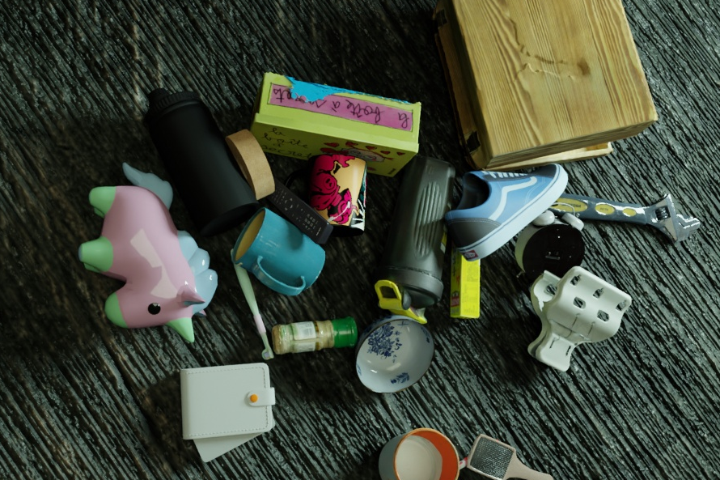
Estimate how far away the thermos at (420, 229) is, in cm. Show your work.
Edges: (442, 160), (400, 315)
True size across the line of sight ≈ 22.1 cm
Size in the image = sqrt((442 - 400)^2 + (315 - 160)^2) = 161 px
Focal length ≈ 740 px
Distance = focal length * true size / size in the image = 740 * 22.1 / 161 = 101.6 cm
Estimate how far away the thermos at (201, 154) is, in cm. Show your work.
Edges: (161, 89), (234, 227)
True size across the line of sight ≈ 20.5 cm
Size in the image = sqrt((234 - 161)^2 + (227 - 89)^2) = 156 px
Distance = focal length * true size / size in the image = 740 * 20.5 / 156 = 97.2 cm
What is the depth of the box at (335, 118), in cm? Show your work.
Edges: (254, 109), (419, 144)
True size across the line of sight ≈ 23.0 cm
Size in the image = sqrt((419 - 254)^2 + (144 - 109)^2) = 169 px
Distance = focal length * true size / size in the image = 740 * 23.0 / 169 = 100.7 cm
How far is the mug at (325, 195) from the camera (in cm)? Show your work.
Edges: (338, 153), (338, 235)
True size across the line of sight ≈ 11.2 cm
Size in the image = 235 - 153 = 82 px
Distance = focal length * true size / size in the image = 740 * 11.2 / 82 = 101.1 cm
